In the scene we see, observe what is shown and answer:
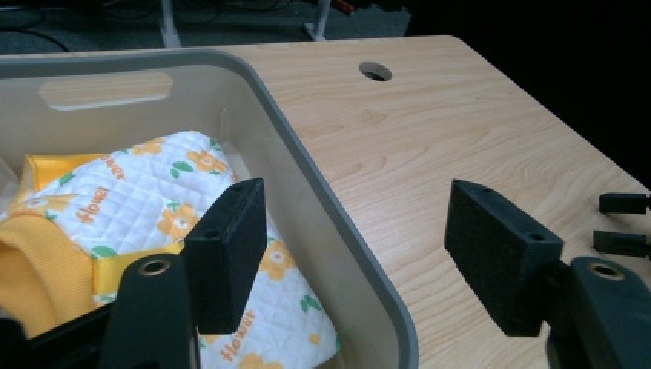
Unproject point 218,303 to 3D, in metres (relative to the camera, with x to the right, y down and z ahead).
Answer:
(-0.024, 0.026, 0.073)

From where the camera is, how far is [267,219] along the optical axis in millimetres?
275

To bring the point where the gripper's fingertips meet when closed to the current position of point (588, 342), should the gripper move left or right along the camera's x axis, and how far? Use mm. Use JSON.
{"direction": "right", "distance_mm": 33}

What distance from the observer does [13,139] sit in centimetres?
22.6

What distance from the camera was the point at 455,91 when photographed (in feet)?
1.611

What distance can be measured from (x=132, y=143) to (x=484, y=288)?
0.931 feet

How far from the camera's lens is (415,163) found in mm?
368

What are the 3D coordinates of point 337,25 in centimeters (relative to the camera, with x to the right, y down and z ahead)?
(6.7, -95.3, 198.7)

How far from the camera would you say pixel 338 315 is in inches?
8.41

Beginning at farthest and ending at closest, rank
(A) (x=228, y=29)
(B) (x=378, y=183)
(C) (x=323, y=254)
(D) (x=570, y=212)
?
(A) (x=228, y=29), (D) (x=570, y=212), (B) (x=378, y=183), (C) (x=323, y=254)

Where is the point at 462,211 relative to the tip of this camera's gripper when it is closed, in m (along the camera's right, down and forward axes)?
(0.029, 0.000, -0.021)

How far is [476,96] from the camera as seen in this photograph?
19.54 inches

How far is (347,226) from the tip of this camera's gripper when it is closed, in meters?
0.073

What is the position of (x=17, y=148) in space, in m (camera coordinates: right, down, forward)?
(-0.215, -0.026, 0.231)

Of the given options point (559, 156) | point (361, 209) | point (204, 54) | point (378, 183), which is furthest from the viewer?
point (559, 156)

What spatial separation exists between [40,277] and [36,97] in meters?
0.126

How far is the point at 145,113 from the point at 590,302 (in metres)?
0.293

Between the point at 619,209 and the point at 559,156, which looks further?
the point at 559,156

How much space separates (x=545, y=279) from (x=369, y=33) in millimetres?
2187

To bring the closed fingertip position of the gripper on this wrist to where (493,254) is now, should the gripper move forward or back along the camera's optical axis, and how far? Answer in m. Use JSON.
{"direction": "back", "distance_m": 0.035}

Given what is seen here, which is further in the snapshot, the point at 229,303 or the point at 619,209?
the point at 619,209

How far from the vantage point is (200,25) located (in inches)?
64.25

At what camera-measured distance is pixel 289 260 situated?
0.228 m

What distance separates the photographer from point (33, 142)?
0.235 meters

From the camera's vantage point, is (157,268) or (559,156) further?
(559,156)

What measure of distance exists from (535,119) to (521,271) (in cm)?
51.5

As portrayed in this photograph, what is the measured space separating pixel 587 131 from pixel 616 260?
1.949 feet
